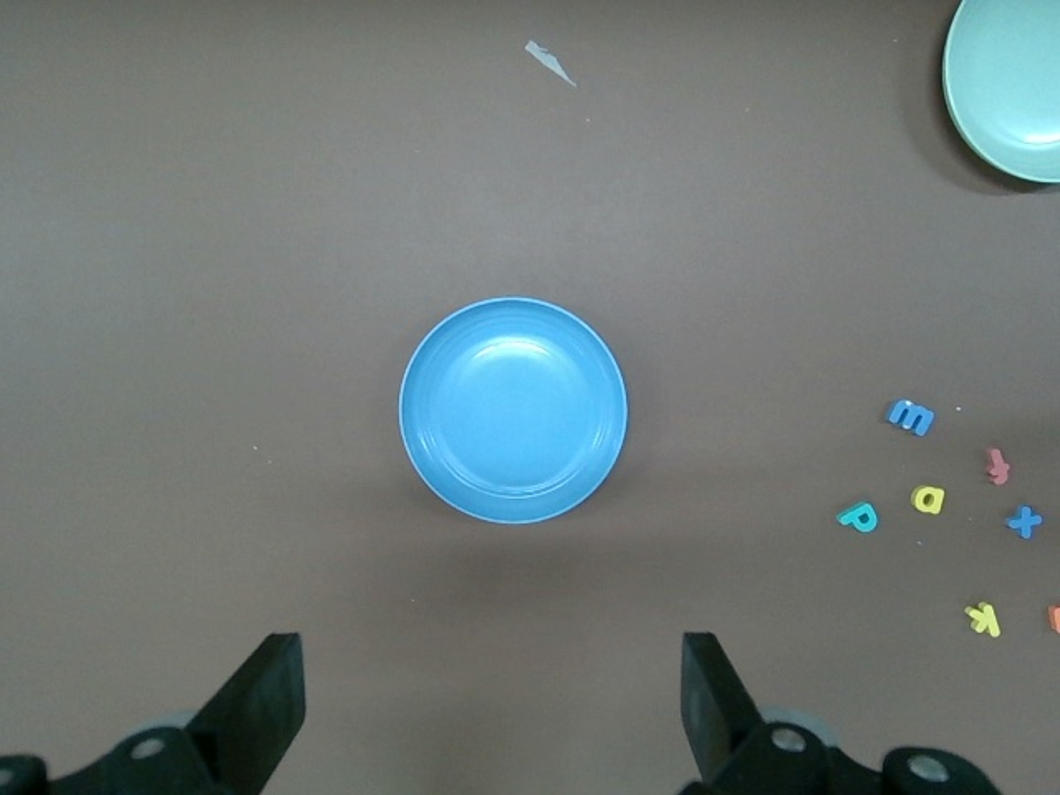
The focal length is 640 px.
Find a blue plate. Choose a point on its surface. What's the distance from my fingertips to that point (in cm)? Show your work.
Where the fingertips would meet: at (494, 647), depth ≈ 16.4 cm
Blue plate: at (514, 390), depth ≈ 57.5 cm
Ahead = object depth - fingertip depth = 57.5 - 16.4 = 41.1 cm
Right of the fingertips ≈ -0.8 cm
Down from the fingertips ≈ -7.5 cm
Total distance = √(ahead² + right² + down²) = √(41.1² + (-0.8)² + (-7.5)²) = 41.8 cm
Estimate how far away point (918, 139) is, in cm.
55.2
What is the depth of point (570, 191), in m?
0.559
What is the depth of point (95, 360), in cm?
57.9
